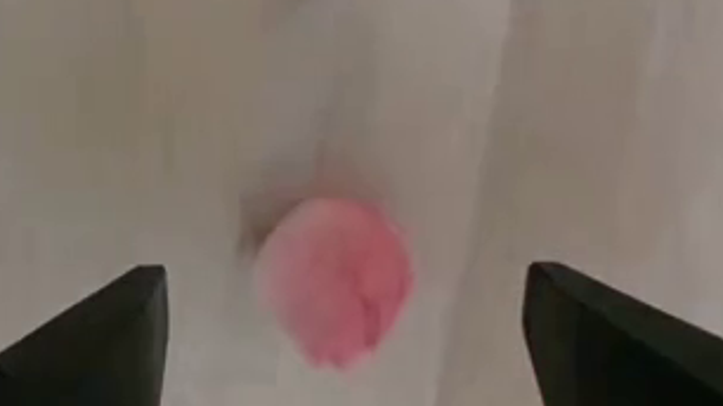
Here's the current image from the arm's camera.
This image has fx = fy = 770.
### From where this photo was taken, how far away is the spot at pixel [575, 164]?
Approximately 6.3 in

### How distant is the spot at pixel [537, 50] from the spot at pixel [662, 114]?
Approximately 1.2 in

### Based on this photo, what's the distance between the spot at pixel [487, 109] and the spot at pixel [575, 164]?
Approximately 0.9 in

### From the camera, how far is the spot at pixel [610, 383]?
Approximately 3.4 in

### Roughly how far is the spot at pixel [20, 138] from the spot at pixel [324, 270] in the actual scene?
Approximately 2.4 in

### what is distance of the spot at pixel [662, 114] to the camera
Approximately 6.3 in

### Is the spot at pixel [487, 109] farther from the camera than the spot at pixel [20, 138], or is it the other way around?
The spot at pixel [487, 109]

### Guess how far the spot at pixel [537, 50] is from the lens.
Approximately 5.9 in

